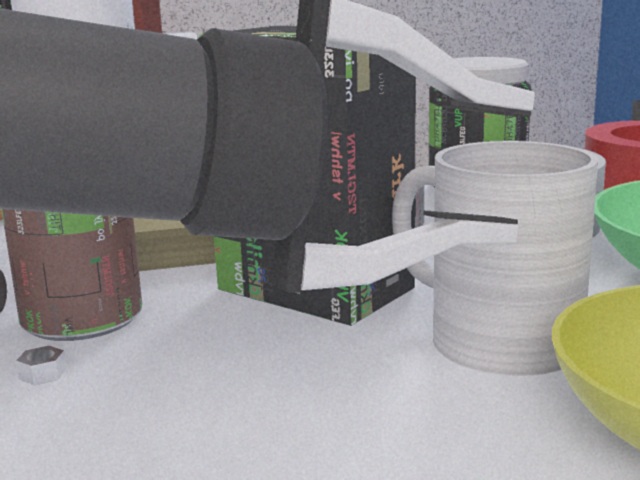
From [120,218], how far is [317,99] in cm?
19.9

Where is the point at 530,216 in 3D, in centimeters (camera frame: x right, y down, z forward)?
(9.1, -1.0, 35.8)

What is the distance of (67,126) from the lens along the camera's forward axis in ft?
0.774

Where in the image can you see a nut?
[41, 365]

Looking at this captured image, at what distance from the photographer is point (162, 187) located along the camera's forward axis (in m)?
0.254

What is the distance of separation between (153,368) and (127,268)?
6.5 centimetres

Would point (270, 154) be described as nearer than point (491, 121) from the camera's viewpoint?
Yes

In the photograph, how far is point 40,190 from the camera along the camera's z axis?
245mm

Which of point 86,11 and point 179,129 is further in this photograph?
point 86,11

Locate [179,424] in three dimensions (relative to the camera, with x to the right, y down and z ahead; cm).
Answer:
(-5.9, 7.8, 35.0)

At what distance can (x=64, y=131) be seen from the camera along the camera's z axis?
0.236 metres

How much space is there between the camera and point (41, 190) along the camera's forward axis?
0.803 ft

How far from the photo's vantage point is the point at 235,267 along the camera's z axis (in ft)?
1.578

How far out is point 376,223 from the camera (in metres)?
0.442

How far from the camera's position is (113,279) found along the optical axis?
0.431 m

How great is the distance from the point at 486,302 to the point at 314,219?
106 mm

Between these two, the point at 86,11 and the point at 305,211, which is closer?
the point at 305,211

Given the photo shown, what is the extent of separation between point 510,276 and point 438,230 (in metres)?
0.069
